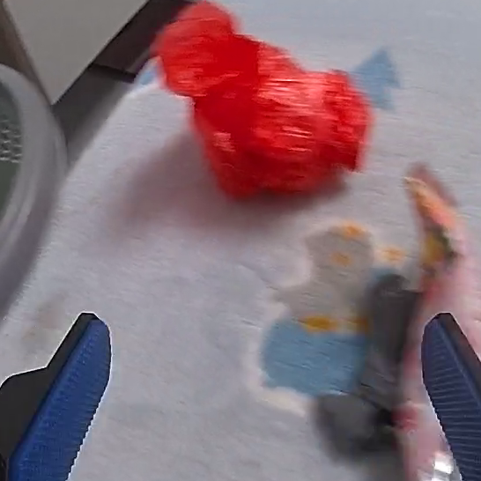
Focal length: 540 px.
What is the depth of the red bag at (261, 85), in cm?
24.1
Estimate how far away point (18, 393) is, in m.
0.085
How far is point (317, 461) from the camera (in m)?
0.182
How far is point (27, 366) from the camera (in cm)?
21.5
